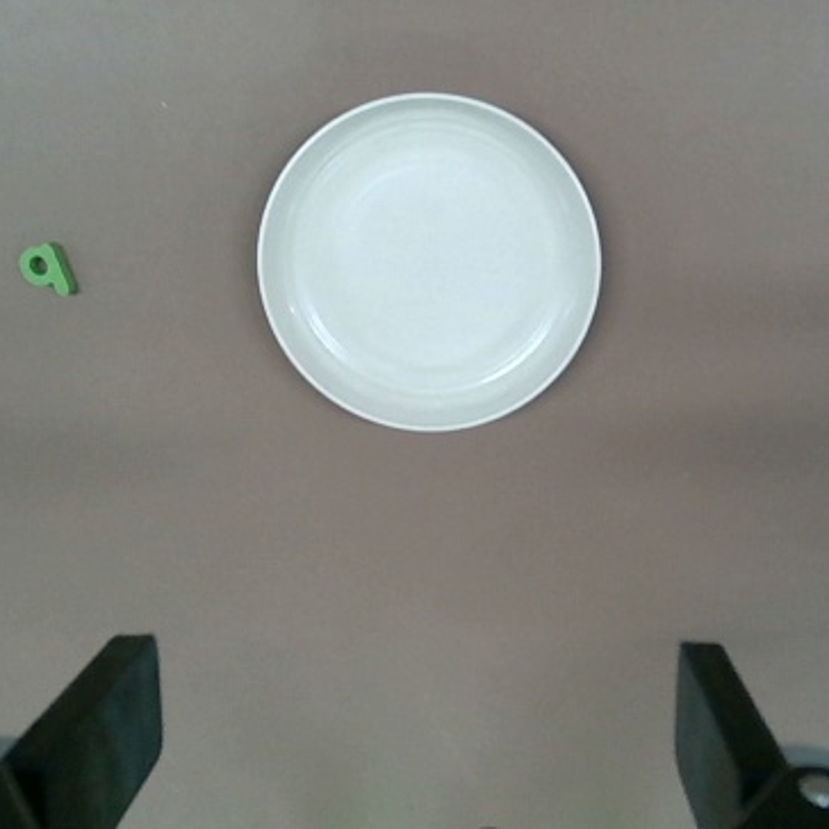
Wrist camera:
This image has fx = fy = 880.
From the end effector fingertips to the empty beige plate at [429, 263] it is 15.1 inches.
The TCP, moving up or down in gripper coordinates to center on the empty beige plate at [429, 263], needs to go 2.5 inches up.
